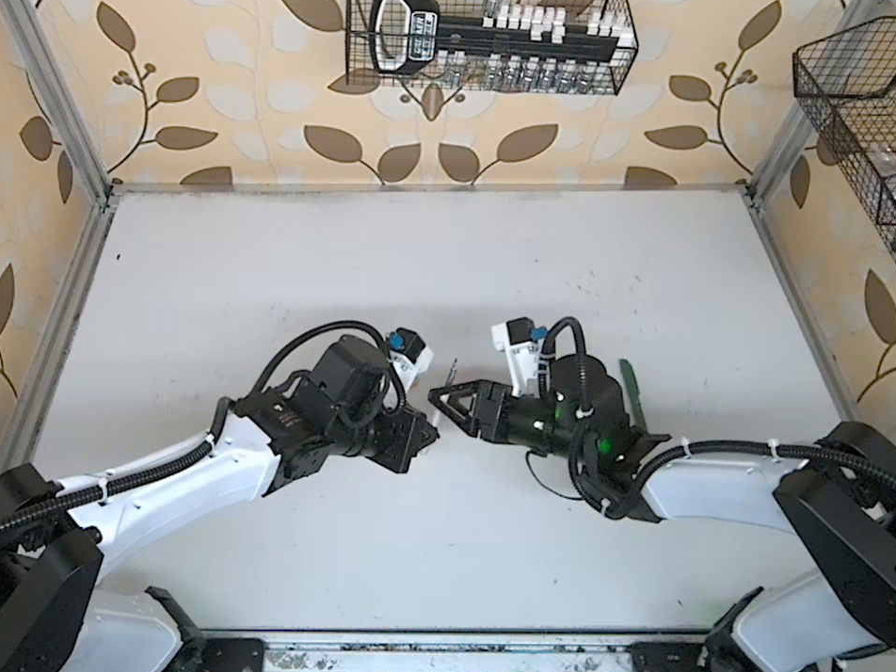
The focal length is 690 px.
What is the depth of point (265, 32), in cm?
102.5
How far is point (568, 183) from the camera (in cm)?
124.8
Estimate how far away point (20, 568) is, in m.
0.481
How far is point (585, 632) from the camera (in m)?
0.789
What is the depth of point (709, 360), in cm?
99.6
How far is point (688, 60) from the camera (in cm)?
105.3
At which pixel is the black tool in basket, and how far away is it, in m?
(408, 35), 0.853 m
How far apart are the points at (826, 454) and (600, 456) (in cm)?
22.5
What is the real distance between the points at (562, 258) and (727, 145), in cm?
36.0
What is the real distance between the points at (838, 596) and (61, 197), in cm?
114.7
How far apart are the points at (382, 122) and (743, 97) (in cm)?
57.8
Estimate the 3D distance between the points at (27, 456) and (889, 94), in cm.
124.3
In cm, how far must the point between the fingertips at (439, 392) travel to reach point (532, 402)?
12.4
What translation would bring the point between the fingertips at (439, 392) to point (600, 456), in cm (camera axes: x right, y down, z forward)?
15.0, 3.3, -15.6
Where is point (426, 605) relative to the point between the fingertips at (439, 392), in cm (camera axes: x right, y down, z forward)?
-1.8, 23.6, -5.1
